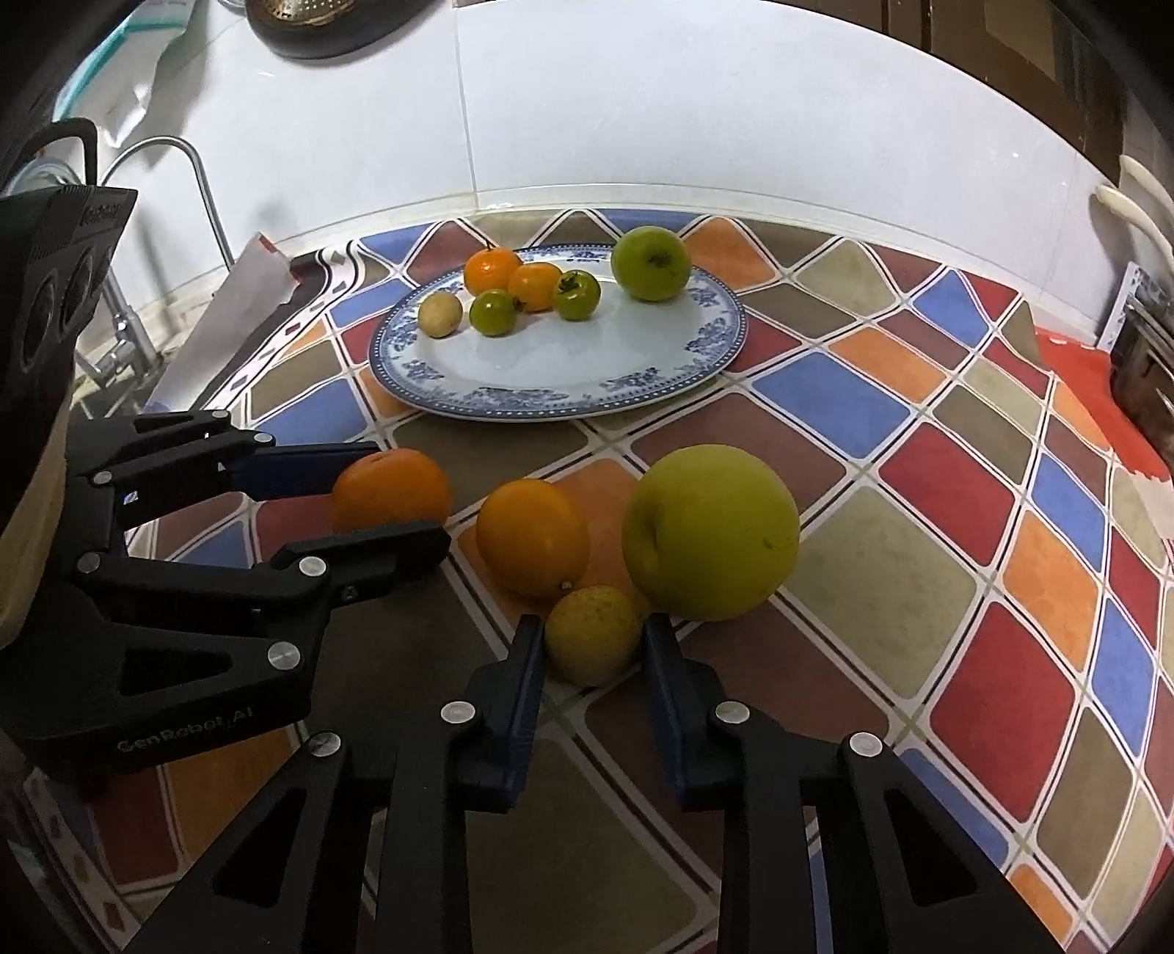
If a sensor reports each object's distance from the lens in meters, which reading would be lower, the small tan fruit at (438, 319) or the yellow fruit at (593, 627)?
The yellow fruit.
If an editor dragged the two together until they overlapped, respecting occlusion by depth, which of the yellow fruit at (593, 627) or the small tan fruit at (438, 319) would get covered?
The small tan fruit.
